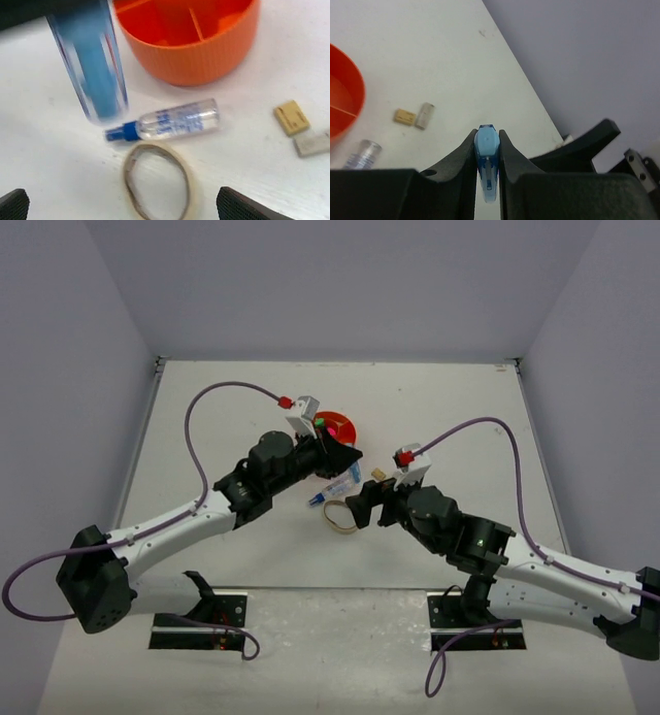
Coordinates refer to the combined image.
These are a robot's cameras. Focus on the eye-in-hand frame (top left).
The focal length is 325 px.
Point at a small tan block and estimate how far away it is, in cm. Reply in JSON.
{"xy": [290, 117], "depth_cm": 32.7}
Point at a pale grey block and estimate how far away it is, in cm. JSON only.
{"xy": [326, 139], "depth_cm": 31.1}
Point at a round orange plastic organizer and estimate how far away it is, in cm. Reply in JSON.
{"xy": [209, 55], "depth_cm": 31.2}
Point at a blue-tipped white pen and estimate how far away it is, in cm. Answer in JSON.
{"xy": [172, 121], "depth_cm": 35.6}
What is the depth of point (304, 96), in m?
0.341
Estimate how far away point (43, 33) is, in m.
0.493
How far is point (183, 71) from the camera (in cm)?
33.7
